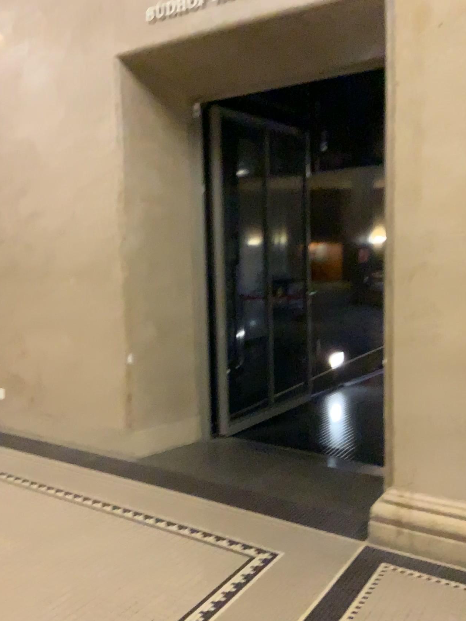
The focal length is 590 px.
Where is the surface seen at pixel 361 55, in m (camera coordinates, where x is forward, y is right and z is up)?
(3.46, 0.76, 1.50)

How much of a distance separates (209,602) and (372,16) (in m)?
2.93

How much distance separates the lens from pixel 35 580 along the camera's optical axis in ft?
8.58

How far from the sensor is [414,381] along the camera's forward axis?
284cm

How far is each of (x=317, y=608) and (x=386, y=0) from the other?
2.74 meters

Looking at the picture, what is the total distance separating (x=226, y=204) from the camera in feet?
14.9

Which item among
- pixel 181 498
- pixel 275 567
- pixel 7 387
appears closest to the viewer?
pixel 275 567

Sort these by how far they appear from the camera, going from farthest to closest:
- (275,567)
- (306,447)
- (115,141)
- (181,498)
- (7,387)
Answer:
(7,387)
(306,447)
(115,141)
(181,498)
(275,567)

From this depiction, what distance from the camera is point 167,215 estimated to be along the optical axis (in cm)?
424

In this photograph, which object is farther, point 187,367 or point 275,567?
point 187,367

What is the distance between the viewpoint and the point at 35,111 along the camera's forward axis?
4.37 metres

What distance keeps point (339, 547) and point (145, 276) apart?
2189 mm

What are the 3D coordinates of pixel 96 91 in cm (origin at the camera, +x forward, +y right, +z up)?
(402, -94, 150)

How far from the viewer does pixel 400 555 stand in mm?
2787

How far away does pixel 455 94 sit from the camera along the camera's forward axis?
2.60 meters

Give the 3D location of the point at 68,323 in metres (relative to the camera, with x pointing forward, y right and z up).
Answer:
(4.40, -1.23, -0.10)

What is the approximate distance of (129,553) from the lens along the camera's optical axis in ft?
9.35

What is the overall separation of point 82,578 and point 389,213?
85.9 inches

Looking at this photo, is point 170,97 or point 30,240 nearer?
point 170,97

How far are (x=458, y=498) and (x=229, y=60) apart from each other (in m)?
2.84

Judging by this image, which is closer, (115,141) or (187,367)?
(115,141)

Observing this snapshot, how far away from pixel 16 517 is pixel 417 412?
7.22ft

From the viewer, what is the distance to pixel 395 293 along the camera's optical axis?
285 cm
